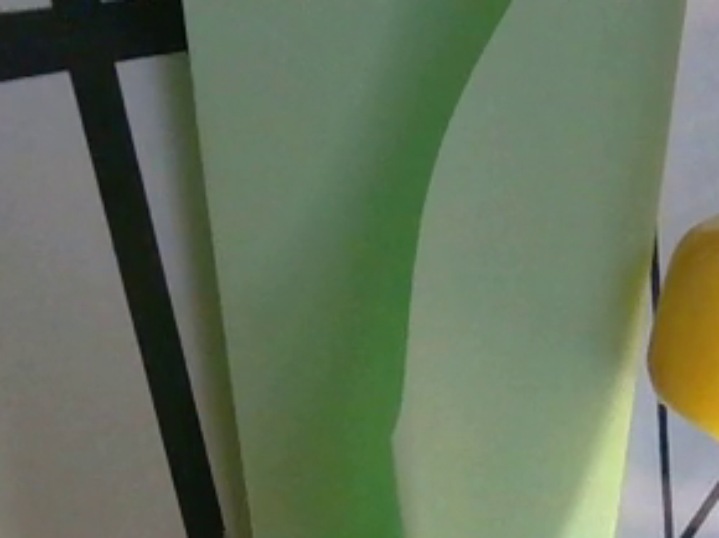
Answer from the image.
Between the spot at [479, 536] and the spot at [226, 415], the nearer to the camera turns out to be the spot at [226, 415].
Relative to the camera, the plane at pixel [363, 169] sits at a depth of 0.094 metres.
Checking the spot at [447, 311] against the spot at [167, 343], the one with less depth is the spot at [167, 343].
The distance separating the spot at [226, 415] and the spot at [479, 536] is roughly 0.037 metres.
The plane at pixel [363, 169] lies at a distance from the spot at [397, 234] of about 0.008 metres.
